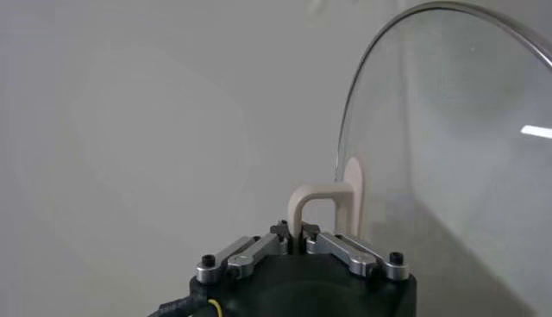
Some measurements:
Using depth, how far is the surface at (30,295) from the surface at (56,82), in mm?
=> 536 millimetres.
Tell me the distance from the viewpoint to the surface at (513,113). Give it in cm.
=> 29.5 centimetres.
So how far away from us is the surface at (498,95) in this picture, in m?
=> 0.310 metres.
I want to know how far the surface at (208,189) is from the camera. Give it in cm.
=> 62.5 centimetres.
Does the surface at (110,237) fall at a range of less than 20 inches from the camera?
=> No.
